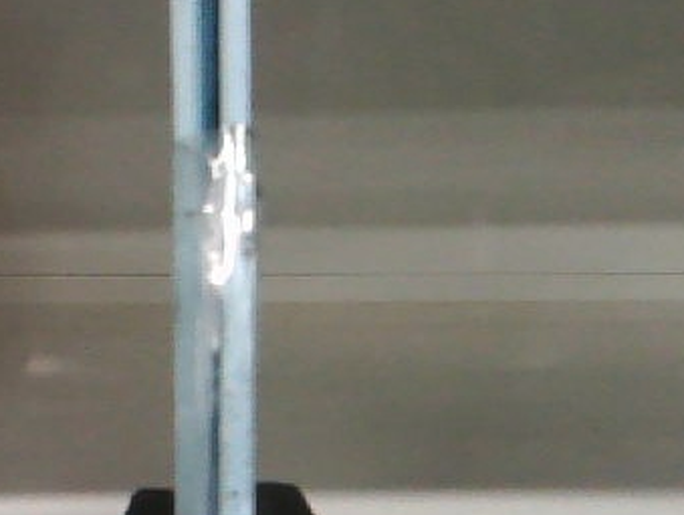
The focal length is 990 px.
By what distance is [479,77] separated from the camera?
568mm

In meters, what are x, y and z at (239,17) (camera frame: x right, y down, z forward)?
(-0.010, -0.024, 0.101)

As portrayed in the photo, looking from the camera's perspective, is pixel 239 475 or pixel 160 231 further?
pixel 160 231

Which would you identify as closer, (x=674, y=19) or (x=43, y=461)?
(x=43, y=461)

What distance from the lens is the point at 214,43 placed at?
101mm

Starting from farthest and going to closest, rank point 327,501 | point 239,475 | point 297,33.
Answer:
point 297,33, point 327,501, point 239,475

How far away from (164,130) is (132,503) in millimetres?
474

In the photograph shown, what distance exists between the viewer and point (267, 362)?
1.757 feet

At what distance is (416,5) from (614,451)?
0.246 m

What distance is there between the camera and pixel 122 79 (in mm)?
543

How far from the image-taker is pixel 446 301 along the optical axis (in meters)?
0.613

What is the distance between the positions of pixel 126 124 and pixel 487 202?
224 millimetres

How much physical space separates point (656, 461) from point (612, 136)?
0.206 m

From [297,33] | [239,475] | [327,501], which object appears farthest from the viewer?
[297,33]

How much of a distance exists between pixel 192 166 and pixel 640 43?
20.34 inches

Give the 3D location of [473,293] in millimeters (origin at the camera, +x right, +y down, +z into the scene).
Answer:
(79, 23, 625)

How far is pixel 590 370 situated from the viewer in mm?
552

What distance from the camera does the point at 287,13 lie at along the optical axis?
1.743 ft

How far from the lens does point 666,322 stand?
0.608m

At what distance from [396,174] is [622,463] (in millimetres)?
211

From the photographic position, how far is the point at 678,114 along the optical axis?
0.604 m

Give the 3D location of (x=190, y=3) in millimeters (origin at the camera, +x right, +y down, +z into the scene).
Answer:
(-15, -25, 100)
